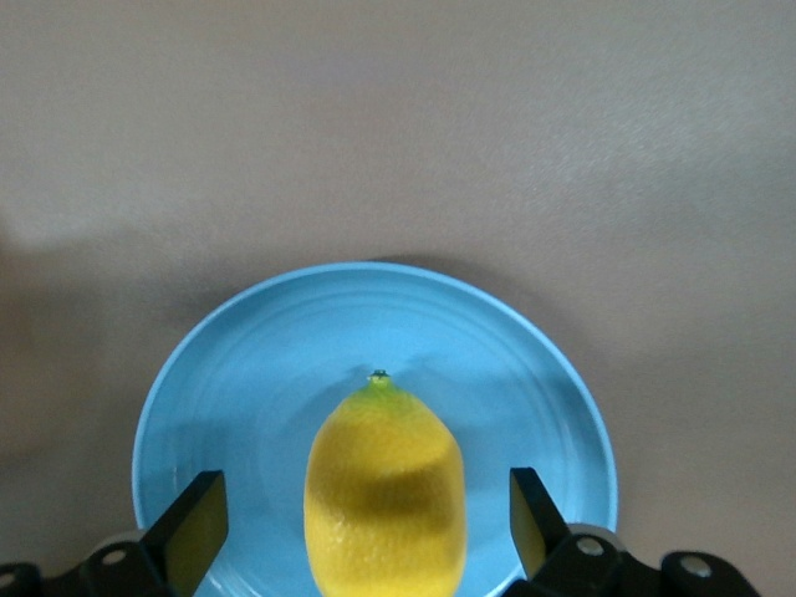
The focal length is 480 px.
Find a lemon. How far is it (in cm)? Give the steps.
Position in the image: (386, 525)
Edge pixels: (305, 483), (463, 483)
Apparent size = 463 - 305 = 158 px
True size ≈ 5.7 cm
Distance = focal length * true size / apparent size = 480 * 5.7 / 158 = 17.3 cm
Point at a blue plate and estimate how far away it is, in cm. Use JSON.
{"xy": [239, 403], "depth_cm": 21.0}
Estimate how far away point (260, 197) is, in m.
0.206
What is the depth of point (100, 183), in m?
0.211
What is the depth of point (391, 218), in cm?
20.3
